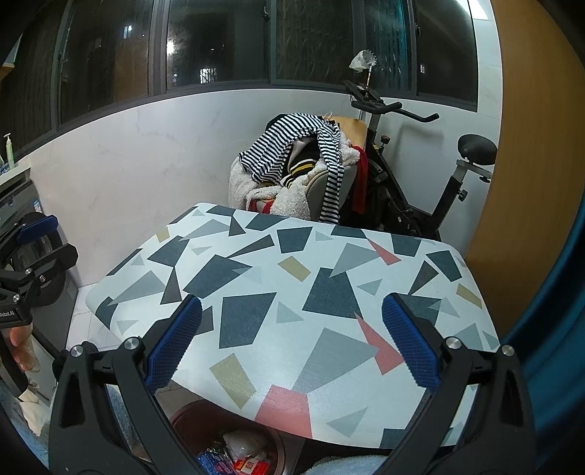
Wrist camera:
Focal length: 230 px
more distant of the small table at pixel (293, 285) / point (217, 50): Point (217, 50)
